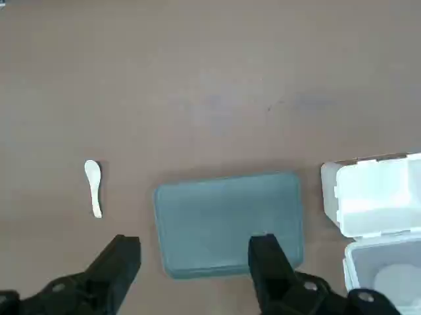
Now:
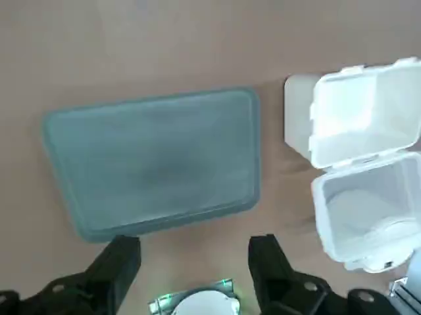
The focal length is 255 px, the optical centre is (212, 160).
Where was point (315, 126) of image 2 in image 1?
[340, 203]
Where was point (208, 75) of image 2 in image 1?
[261, 163]
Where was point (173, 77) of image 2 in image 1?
[237, 165]
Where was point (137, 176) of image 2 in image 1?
[209, 232]
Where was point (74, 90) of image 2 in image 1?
[176, 173]
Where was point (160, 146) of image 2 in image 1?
[226, 211]
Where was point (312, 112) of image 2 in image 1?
[335, 192]
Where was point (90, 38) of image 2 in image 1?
[188, 143]
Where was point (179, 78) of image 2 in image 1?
[241, 165]
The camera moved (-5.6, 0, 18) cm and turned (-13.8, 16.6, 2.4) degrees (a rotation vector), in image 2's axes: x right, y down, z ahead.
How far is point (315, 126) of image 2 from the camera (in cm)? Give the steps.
In image 1: (340, 203)
Lens distortion: small
Without the rotation = (340, 203) rotated by (13.8, -16.6, -2.4) degrees = (257, 136)
Parallax in x = 257 - 315 = -58 px
Pixels from centre = 257 - 212 = 45 px
Depth = (focal length * move right - pixels from centre * move ahead) / parallax = (255 * (-5.6) - 45 * 18) / (-58) = (-1428 - 810) / (-58) = -2238 / (-58) = 38.6 cm
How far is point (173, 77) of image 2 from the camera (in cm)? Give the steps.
In image 1: (237, 165)
Lens distortion: small
Without the rotation = (237, 165) rotated by (13.8, -16.6, -2.4) degrees = (161, 102)
Parallax in y = 102 - 77 = 25 px
Pixels from centre = 102 - 160 = -58 px
Depth = (focal length * move down - pixels from centre * move ahead) / parallax = (255 * 0 - (-58) * 18) / 25 = (0 - (-1044)) / 25 = 1044 / 25 = 41.8 cm
